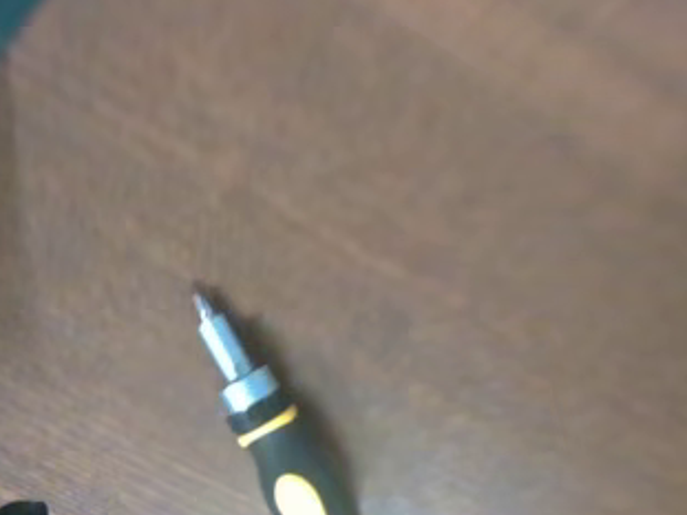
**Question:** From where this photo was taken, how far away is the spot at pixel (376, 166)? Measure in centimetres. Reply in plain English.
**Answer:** The spot at pixel (376, 166) lies at roughly 30.1 centimetres from the camera.

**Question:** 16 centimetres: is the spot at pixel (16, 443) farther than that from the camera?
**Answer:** yes

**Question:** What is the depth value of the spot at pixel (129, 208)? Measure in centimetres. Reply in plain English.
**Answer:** Along the camera's viewing axis, the spot at pixel (129, 208) is 28.8 centimetres out.

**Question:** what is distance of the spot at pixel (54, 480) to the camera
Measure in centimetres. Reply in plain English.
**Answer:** The range from the camera to the spot at pixel (54, 480) is 28.3 centimetres.

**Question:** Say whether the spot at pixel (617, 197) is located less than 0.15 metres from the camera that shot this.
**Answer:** no

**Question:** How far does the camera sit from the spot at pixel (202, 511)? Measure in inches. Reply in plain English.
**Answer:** From the viewpoint of this photo, the spot at pixel (202, 511) is 11.4 inches away.

